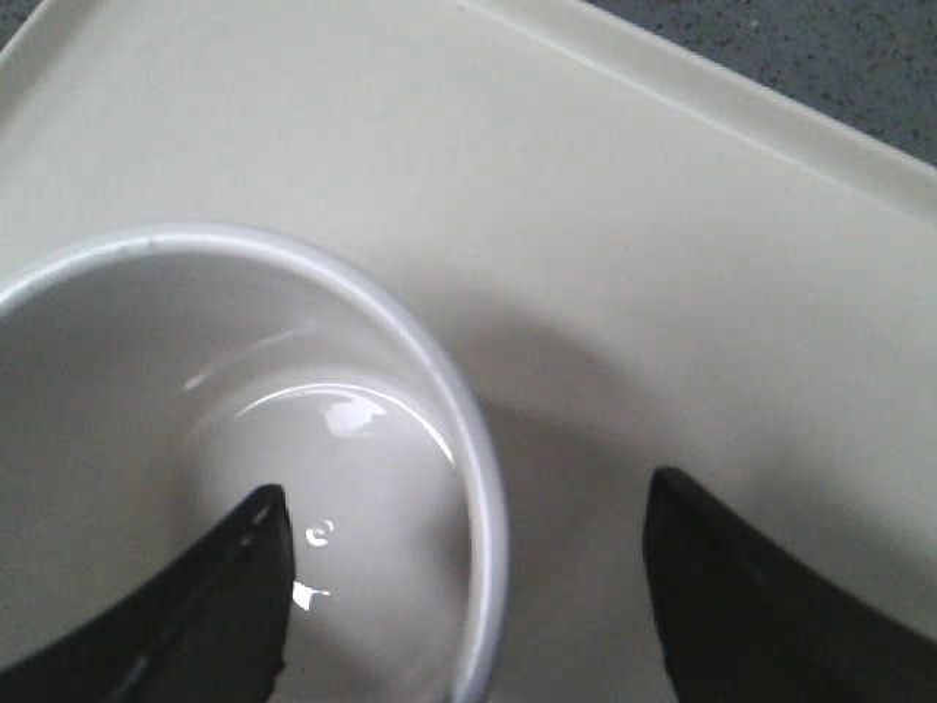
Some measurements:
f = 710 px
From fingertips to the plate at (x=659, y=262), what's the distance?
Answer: 3.8 inches
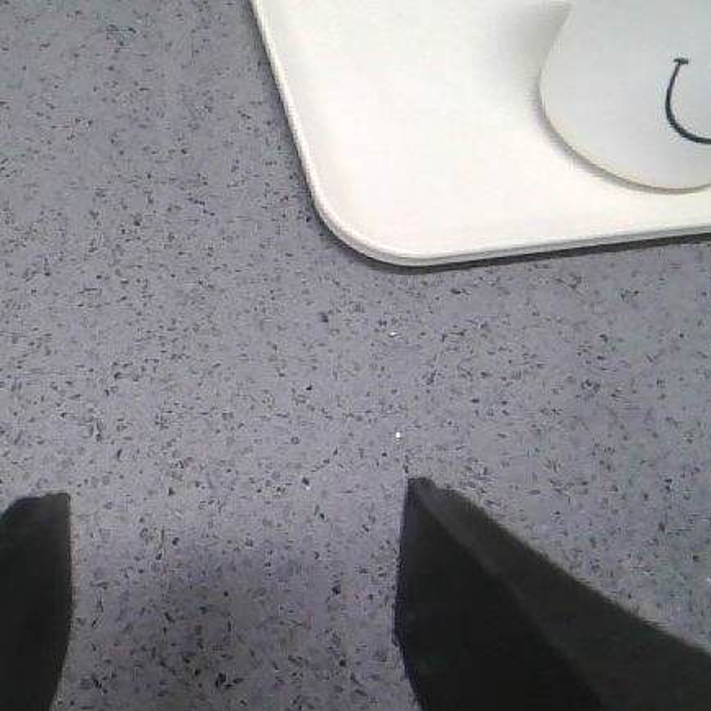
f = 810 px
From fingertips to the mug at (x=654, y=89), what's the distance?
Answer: 10.1 inches
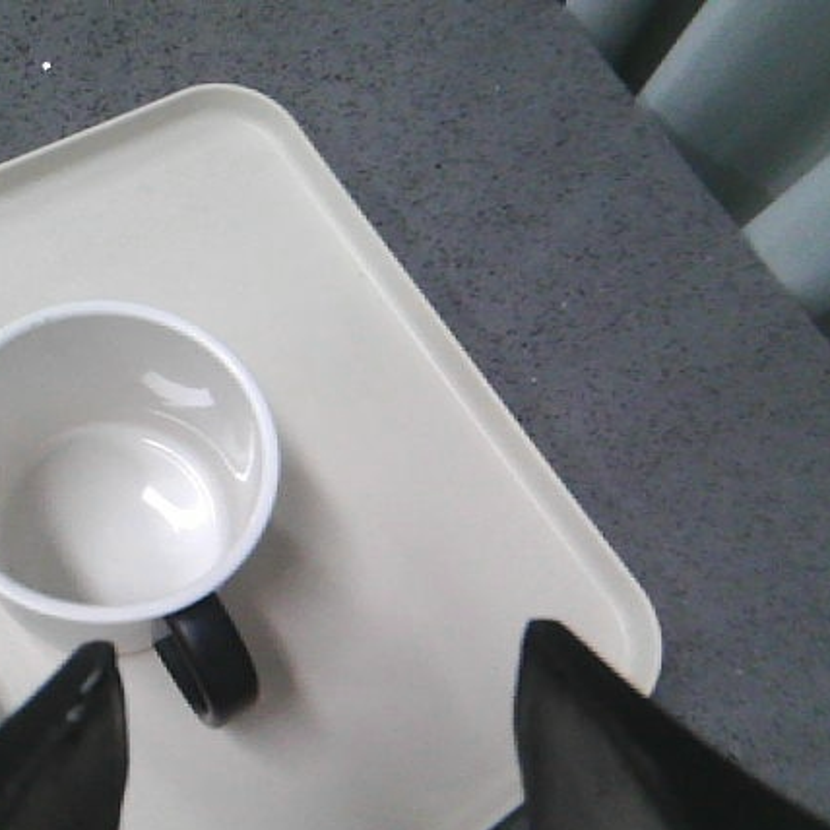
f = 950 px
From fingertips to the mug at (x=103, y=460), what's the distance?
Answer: 9.4 inches
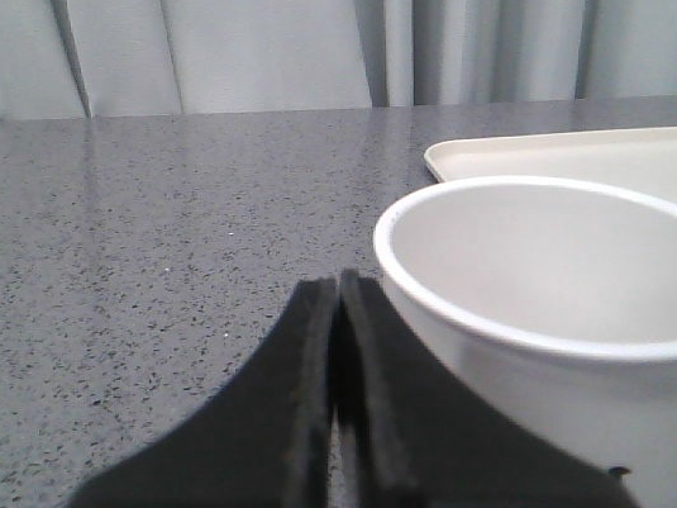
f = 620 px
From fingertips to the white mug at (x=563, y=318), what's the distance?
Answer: 4.6 inches
